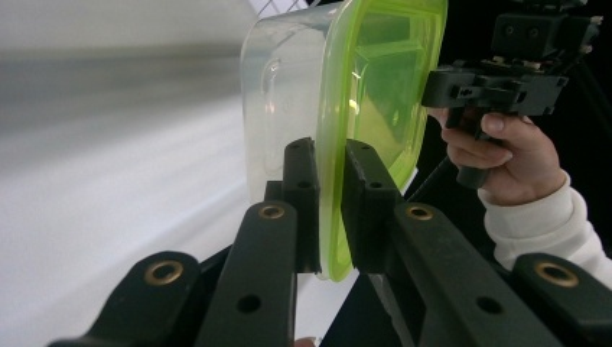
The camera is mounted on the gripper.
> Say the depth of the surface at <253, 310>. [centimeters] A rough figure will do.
5 cm
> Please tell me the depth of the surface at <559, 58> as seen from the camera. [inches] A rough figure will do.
10 in
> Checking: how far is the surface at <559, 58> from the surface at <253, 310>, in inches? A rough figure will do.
12 in
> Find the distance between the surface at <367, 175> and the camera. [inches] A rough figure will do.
4 in
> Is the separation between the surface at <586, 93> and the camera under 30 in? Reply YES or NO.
NO
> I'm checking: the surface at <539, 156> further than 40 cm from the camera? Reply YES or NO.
NO
